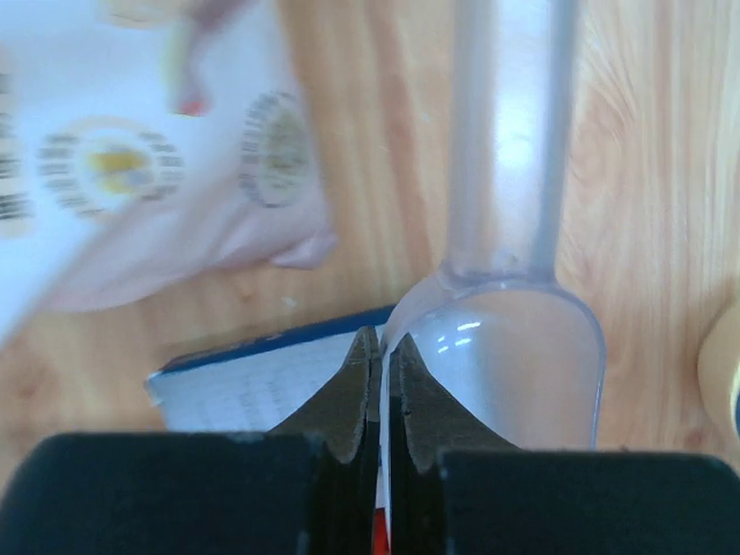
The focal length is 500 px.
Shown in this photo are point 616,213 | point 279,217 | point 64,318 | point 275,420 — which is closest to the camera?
point 279,217

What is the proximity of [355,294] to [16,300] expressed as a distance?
0.179m

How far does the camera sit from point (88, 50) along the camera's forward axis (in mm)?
158

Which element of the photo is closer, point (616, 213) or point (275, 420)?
point (616, 213)

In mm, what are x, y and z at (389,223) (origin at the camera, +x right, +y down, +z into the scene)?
(11, -31, 288)

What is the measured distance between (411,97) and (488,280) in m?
0.111

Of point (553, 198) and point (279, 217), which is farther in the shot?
point (553, 198)

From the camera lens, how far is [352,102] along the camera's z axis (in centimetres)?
27.5

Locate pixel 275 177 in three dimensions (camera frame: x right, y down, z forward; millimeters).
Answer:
(-41, -44, 223)

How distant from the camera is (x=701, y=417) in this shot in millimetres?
288

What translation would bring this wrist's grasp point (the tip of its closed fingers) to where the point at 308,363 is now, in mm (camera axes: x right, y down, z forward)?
(-39, 29, 130)

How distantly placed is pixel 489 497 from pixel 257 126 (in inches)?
7.65

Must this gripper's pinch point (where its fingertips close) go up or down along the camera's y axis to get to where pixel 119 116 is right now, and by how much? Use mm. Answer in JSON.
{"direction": "up", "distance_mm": 72}

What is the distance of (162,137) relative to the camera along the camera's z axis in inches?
6.95

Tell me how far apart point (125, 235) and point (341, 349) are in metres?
0.134

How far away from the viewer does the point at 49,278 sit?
15.5 cm

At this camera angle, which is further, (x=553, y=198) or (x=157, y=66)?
(x=553, y=198)

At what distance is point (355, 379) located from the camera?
4.02 inches

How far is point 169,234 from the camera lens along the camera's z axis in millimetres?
188

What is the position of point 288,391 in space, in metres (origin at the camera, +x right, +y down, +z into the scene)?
(-0.046, 0.065, 0.284)

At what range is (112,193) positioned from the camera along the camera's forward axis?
0.164 meters

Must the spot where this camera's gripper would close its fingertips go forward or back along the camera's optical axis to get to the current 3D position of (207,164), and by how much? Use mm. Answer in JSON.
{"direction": "forward", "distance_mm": 38}

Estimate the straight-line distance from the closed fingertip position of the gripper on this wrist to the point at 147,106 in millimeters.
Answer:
115

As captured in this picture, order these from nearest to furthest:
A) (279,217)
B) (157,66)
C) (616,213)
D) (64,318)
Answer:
(157,66), (279,217), (616,213), (64,318)

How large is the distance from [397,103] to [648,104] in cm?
13.1

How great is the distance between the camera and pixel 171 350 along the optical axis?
329 millimetres

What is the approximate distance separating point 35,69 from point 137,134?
32 millimetres
